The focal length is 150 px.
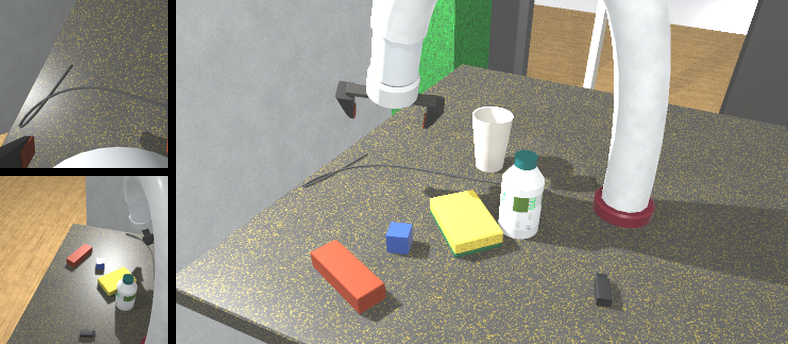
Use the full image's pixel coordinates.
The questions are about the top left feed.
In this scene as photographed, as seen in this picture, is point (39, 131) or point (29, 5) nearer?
point (39, 131)

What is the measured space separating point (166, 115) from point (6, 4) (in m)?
0.454

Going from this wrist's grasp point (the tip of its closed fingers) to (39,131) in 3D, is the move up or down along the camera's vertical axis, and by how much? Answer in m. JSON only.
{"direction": "down", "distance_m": 0.030}

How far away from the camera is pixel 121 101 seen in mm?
218

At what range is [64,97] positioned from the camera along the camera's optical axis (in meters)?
0.234

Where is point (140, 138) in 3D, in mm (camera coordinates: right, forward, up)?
(80, 208, -76)

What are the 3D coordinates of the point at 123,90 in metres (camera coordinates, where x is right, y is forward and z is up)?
(0.058, 0.220, -0.010)

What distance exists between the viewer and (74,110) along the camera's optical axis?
0.750 feet

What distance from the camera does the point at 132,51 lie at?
0.224 m

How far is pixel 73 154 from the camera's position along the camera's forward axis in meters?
0.221

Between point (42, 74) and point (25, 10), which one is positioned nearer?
point (42, 74)

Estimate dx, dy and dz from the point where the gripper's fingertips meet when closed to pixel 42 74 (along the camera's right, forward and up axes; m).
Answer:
(-0.081, 0.135, 0.060)

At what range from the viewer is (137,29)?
0.227m

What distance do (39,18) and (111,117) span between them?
0.478 meters

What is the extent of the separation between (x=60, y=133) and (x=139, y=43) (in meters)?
0.181

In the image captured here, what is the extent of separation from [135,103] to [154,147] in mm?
65

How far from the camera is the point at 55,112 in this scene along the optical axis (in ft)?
0.766

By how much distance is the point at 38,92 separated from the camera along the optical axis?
242mm

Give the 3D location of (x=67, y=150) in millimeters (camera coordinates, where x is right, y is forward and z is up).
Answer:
(-24, 223, -99)

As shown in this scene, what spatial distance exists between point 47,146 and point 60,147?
0.021 m

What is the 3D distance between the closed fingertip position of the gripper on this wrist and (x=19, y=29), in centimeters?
47.9

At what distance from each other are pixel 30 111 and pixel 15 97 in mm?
432

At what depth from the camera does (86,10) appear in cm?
24.5
